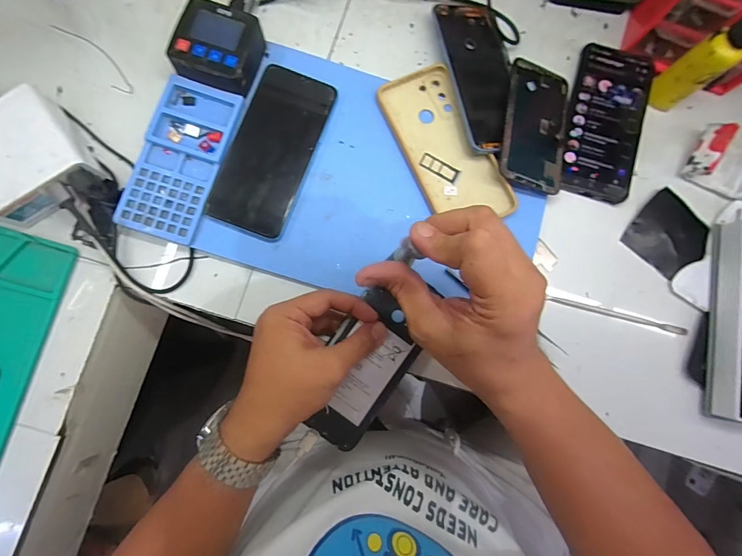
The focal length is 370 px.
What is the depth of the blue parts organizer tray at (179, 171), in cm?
34.5
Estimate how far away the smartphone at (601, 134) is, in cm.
38.9
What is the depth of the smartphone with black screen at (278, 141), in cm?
35.2
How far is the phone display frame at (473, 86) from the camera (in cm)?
37.2
